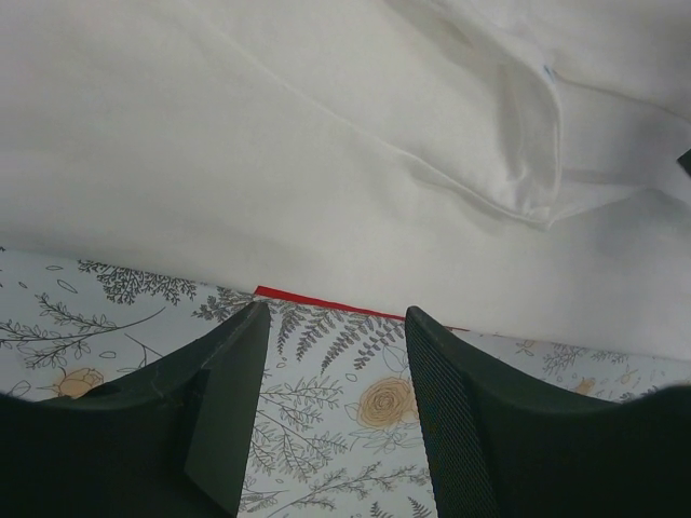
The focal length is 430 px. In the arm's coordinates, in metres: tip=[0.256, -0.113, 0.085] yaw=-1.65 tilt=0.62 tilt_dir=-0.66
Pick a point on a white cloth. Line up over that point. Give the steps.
White cloth: at (298, 146)
Spot straight below the gripper: (283, 251)
Error right in the picture ≈ 0.009 m
Error up in the picture ≈ 0.051 m
Picture right, in the arm's axes = (cos(yaw), sin(yaw)) = (cos(-1.65), sin(-1.65)) = (-0.079, -0.997)
Picture up, in the arm's axes = (-sin(yaw), cos(yaw)) = (0.997, -0.079)
Move = error right × picture right + error up × picture up = 0.009 × (-0.079, -0.997) + 0.051 × (0.997, -0.079) = (0.050, -0.013) m
Goal = tip + move = (0.256, -0.113) + (0.050, -0.013) = (0.306, -0.126) m
Distance to move = √(0.050² + (-0.013)²) = 0.052 m
Already lined up (within 0.02 m)? 0.052 ≥ 0.02, so no
